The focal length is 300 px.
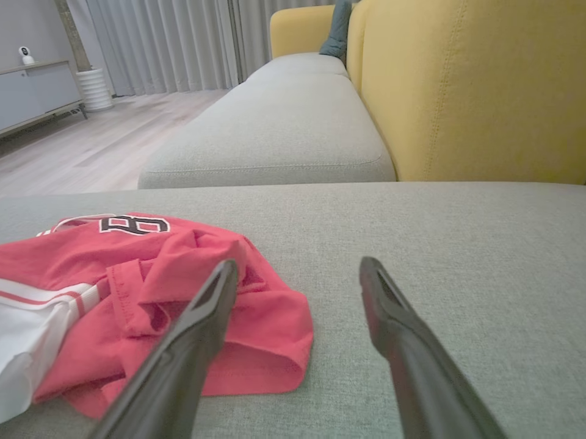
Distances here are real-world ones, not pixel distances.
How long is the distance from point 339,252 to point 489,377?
5.77 inches

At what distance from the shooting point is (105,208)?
0.412 m

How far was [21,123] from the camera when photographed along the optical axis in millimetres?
2173

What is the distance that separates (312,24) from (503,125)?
2.424 m

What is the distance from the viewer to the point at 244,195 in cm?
41.8

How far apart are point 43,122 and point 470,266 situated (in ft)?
11.983

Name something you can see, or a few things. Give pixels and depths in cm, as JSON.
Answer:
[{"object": "yellow backrest", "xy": [501, 85], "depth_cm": 44.4}, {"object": "garment", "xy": [85, 261], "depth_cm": 23.5}]

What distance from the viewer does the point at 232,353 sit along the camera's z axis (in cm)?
18.7

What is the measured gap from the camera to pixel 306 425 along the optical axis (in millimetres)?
161

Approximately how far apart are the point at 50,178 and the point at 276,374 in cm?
194.3

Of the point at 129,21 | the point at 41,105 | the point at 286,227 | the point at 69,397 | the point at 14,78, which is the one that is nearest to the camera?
the point at 69,397

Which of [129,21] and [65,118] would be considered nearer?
[65,118]

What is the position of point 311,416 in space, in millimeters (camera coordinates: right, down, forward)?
(11, 114, 164)

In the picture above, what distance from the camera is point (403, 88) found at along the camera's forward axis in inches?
24.91

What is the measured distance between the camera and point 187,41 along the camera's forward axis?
3437 mm

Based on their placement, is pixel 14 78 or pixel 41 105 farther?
pixel 41 105

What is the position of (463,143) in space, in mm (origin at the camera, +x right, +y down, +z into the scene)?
(277, -124, 497)

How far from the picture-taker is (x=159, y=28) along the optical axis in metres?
3.407
